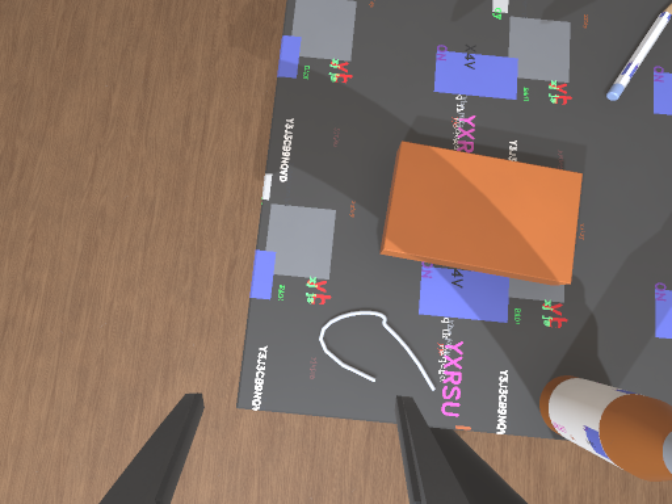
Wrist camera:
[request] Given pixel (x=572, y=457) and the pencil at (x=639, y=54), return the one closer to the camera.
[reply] the pencil at (x=639, y=54)
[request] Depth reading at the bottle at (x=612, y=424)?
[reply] 10.5 in
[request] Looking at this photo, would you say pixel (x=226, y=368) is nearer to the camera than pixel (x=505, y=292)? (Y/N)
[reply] N
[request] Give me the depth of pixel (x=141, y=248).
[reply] 40.8 in
